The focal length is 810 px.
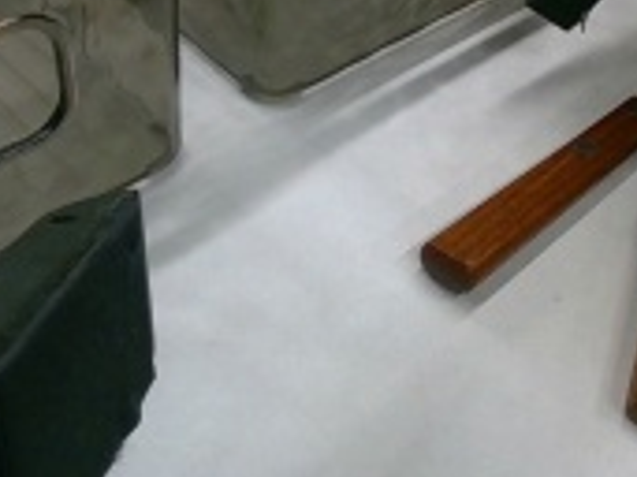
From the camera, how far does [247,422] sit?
0.17 m

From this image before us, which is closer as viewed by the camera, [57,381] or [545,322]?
[57,381]

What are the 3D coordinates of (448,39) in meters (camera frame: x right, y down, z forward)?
(0.045, -0.068, 0.269)

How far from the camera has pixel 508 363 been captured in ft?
0.62

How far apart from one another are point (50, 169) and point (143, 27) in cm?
3.8

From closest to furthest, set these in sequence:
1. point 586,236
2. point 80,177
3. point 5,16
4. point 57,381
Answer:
point 57,381 < point 5,16 < point 80,177 < point 586,236

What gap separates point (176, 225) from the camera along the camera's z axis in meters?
0.21

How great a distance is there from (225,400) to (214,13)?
11.4cm

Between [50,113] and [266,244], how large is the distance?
0.06 metres

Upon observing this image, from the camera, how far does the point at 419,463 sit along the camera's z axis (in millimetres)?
170

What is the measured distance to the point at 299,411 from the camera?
0.576ft

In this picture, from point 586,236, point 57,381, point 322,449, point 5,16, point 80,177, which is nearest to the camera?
point 57,381

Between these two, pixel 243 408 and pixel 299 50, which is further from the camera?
pixel 299 50

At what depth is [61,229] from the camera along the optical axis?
0.09 m

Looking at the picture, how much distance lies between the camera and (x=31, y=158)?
17.9 centimetres

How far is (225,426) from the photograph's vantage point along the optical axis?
0.17m

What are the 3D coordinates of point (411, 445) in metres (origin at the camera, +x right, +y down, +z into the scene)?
(0.020, 0.043, 0.173)

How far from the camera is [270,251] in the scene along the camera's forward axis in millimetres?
203

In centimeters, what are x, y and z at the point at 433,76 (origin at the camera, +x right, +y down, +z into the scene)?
(3.7, -5.2, 25.5)

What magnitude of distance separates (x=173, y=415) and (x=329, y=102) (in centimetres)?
10.9

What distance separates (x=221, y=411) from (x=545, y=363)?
7.5 cm
